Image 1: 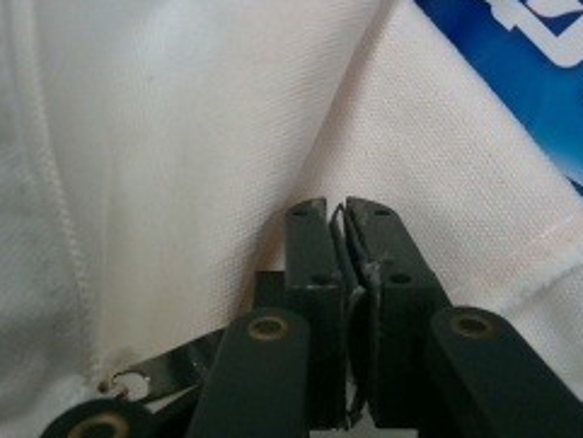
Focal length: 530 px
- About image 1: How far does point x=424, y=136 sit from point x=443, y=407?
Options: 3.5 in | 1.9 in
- 1.9 in
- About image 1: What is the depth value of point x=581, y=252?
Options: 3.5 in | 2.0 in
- 3.5 in
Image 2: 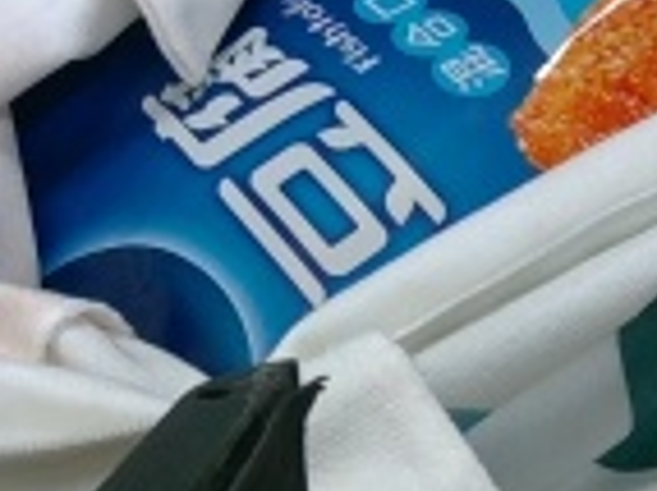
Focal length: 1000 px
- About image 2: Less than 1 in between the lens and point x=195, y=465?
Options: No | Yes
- No
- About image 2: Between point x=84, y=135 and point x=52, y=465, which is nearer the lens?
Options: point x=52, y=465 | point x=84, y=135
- point x=52, y=465
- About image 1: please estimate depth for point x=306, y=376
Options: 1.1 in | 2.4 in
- 2.4 in
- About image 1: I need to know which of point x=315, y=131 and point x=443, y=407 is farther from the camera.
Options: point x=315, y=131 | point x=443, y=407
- point x=315, y=131
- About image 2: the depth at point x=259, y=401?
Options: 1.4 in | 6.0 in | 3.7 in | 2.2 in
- 3.7 in
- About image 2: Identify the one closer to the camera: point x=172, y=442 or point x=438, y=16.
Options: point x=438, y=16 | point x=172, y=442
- point x=172, y=442
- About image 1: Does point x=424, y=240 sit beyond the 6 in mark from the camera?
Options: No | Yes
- No
